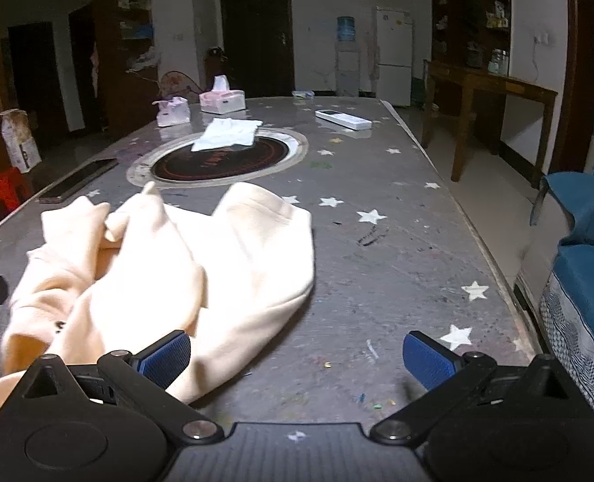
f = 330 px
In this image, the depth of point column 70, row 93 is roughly 3.62 m.
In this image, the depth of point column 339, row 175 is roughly 0.43 m.
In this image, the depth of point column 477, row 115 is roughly 2.88 m.
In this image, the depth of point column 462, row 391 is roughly 0.07 m.
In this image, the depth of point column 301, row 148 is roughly 0.54 m.
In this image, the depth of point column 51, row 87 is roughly 3.36 m.
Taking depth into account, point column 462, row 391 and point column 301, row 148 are 0.51 m apart.
